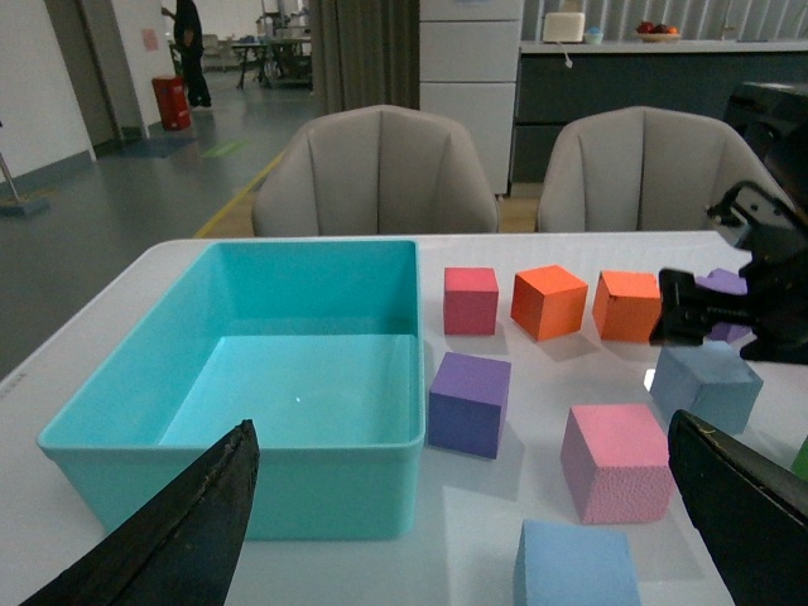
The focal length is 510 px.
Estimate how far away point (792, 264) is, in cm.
33.5
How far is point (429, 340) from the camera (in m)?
0.574
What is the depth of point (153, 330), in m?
0.433
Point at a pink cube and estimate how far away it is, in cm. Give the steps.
Location: (619, 476)
Opposite edges: (614, 404), (619, 522)
Apparent span = √((619 − 614)² + (522 − 404)²) = 118 px
Physical span ≈ 8.4 cm
Depth = focal length × physical span / apparent span = 510 × 8.4 / 118 = 36.3 cm
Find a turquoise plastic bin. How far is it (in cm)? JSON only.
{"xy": [293, 337], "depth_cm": 57.8}
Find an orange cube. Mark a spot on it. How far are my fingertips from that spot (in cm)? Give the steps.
Where the fingertips would meet: at (447, 416), depth ≈ 10.2 cm
Orange cube: at (548, 303), depth ≈ 54.4 cm
Ahead = object depth − fingertip depth = 54.4 − 10.2 = 44.2 cm
Right of the fingertips ≈ 14.7 cm
Down from the fingertips ≈ -2.8 cm
Total distance = √(ahead² + right² + down²) = √(44.2² + 14.7² + (-2.8)²) = 46.7 cm
